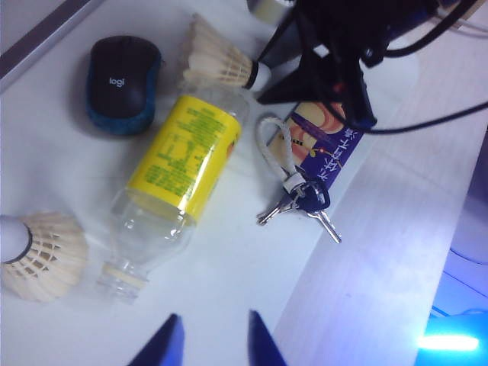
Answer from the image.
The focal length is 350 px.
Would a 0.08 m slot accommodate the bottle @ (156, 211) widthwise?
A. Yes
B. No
A. Yes
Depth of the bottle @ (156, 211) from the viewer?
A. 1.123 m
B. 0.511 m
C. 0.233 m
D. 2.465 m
C. 0.233 m
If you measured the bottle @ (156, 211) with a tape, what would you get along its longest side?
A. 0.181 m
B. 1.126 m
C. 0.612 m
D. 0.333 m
A. 0.181 m
